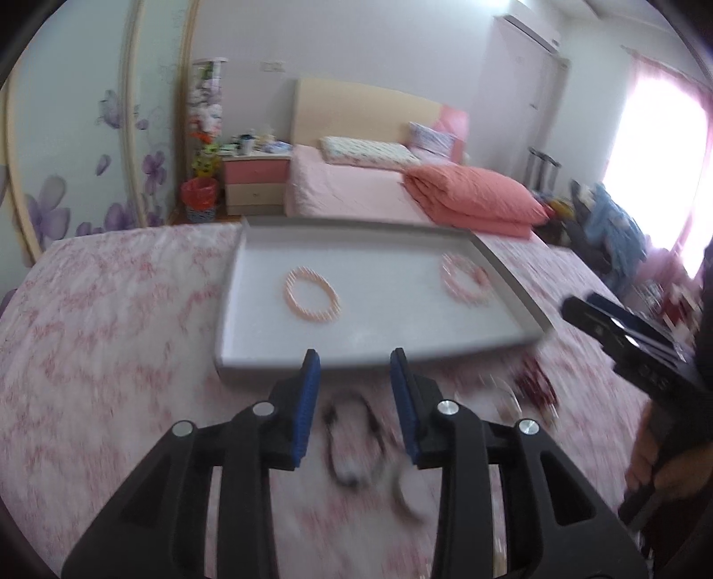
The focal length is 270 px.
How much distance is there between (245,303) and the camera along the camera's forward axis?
9.63 inches

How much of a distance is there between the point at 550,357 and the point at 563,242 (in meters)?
2.373

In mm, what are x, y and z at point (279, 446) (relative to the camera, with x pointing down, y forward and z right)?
(43, 64, -21)

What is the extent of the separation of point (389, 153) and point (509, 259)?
1571 millimetres

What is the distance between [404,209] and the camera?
1.267 metres

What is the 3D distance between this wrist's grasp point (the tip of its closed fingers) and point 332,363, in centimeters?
4.9

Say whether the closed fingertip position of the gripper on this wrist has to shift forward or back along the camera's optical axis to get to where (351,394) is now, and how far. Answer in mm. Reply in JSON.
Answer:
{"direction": "forward", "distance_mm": 67}

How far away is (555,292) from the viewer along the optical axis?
375mm

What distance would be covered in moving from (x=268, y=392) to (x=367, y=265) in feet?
0.625

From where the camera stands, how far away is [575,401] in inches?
8.30

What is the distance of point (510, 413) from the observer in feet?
0.643

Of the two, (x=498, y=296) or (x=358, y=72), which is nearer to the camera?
(x=498, y=296)

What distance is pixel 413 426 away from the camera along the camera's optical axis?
0.073 m

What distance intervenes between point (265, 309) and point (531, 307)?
0.972 feet

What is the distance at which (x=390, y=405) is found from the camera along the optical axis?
195 mm

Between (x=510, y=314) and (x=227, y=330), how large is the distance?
315mm

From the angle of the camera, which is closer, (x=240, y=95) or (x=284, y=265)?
(x=284, y=265)

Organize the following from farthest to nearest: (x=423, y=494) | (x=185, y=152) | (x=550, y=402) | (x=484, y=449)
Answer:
(x=185, y=152) > (x=550, y=402) > (x=423, y=494) > (x=484, y=449)

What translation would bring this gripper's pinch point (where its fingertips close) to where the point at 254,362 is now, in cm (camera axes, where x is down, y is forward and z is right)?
(1.1, 3.3, -6.5)

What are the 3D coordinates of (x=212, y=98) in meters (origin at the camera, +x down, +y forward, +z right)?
(-1.306, 1.325, -0.967)

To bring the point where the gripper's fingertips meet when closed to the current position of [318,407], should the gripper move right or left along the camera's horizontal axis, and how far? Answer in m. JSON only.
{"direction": "left", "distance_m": 0.026}

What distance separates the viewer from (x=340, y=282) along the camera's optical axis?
0.293 metres

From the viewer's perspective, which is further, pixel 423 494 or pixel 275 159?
pixel 275 159

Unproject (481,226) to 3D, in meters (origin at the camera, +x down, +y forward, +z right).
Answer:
(-0.312, 1.216, 0.614)

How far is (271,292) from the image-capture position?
26.3 centimetres

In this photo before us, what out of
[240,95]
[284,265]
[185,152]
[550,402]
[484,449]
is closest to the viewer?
[484,449]

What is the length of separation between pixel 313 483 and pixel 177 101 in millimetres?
2216
